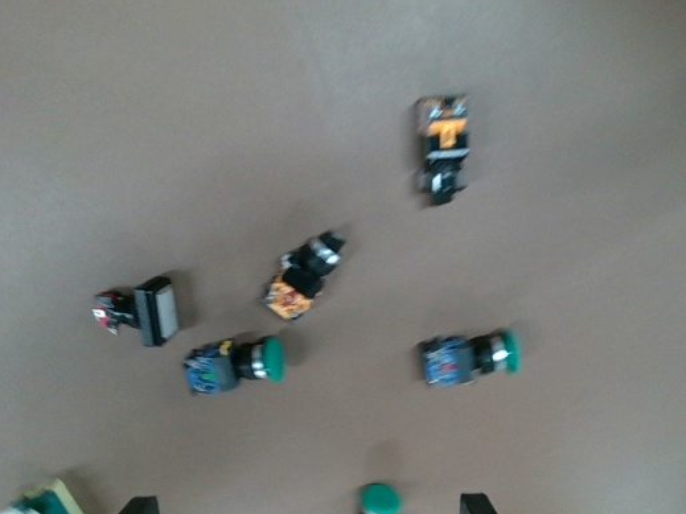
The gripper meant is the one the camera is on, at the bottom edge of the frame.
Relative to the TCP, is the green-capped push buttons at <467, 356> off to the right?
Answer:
yes
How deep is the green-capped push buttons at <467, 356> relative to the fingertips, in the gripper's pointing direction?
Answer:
26 cm
